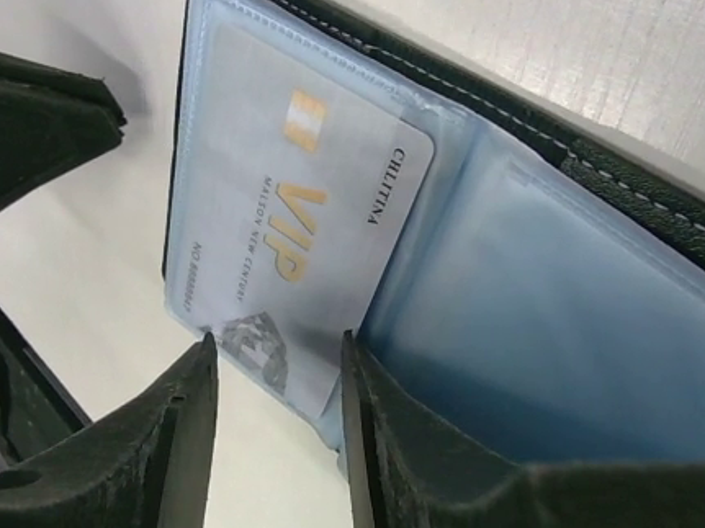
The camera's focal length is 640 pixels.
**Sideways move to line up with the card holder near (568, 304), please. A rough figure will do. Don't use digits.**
Right: five centimetres

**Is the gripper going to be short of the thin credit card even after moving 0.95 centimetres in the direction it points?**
Yes

